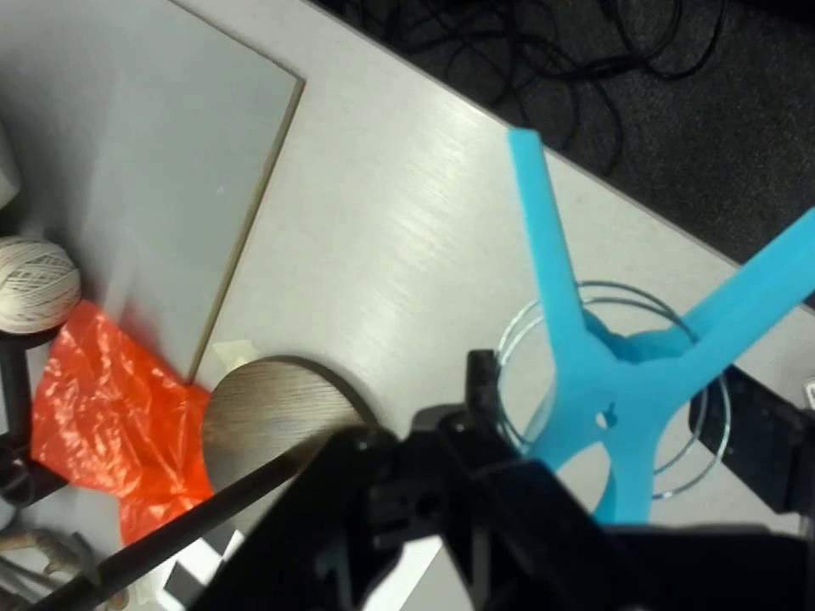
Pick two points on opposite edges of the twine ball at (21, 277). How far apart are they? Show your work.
Physical size ~ 7.9 cm
Edges: (21, 237), (21, 333)
Apparent size = 333 - 237 = 96 px
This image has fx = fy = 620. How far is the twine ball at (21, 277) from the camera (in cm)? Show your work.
Distance = focal length * physical size / apparent size = 620 * 7.9 / 96 = 51.0 cm
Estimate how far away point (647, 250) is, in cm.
37.1
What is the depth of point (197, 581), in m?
0.573
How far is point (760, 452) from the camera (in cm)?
12.9
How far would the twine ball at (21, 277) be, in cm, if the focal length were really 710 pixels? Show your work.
Distance = focal length * physical size / apparent size = 710 * 7.9 / 96 = 58.4 cm
